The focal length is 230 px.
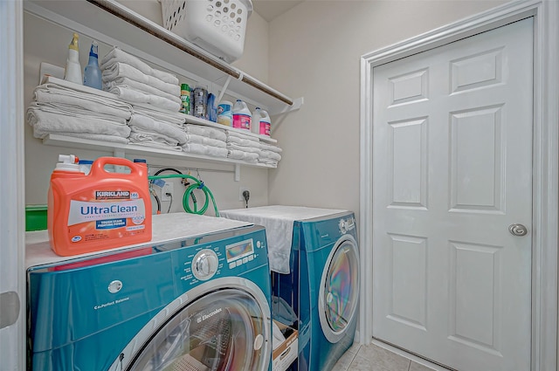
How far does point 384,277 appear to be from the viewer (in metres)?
1.75

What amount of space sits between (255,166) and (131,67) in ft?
3.79

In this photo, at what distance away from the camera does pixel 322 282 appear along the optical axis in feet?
4.29

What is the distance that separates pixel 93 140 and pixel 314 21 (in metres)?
1.95

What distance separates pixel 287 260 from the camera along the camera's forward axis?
1.29 meters

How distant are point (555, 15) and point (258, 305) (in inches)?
78.6

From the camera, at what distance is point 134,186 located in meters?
0.72

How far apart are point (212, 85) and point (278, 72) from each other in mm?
808

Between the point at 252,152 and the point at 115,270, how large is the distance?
4.44 ft

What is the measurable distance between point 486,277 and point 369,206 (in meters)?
0.78

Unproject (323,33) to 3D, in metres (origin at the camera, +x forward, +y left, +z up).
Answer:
(1.99, -0.37, 1.29)

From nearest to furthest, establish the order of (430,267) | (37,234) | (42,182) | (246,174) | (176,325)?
1. (176,325)
2. (37,234)
3. (42,182)
4. (430,267)
5. (246,174)

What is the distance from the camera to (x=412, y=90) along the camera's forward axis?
1643mm

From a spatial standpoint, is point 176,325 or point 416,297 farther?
point 416,297

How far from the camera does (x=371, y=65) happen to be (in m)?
1.75

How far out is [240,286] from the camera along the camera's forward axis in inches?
34.1

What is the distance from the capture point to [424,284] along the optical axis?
1.60 m

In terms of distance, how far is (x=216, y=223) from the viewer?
1092 millimetres

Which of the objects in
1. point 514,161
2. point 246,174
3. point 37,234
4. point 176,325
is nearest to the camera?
point 176,325

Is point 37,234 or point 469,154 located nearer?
point 37,234

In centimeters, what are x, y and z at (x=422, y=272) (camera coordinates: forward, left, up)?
(161, -98, -60)

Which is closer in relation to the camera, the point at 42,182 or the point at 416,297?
the point at 42,182

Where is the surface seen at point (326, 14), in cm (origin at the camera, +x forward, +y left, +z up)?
(196, -39, 144)
